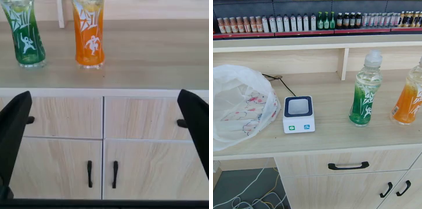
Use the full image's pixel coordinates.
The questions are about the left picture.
> Depth to the green bottle seen at (26, 35), please. Reply in plain English.
15.3 inches, roughly.
> Depth to the point at (66, 130), please. Reply in plain English.
16.0 inches, roughly.
> Depth to the point at (118, 170), please. Reply in plain English.
19.3 inches, roughly.
> Depth to the point at (86, 33), please. Reply in plain English.
14.9 inches, roughly.
> Depth to the point at (115, 107), please. Reply in plain English.
15.4 inches, roughly.
> Depth to the point at (152, 73), please. Reply in plain English.
17.1 inches, roughly.
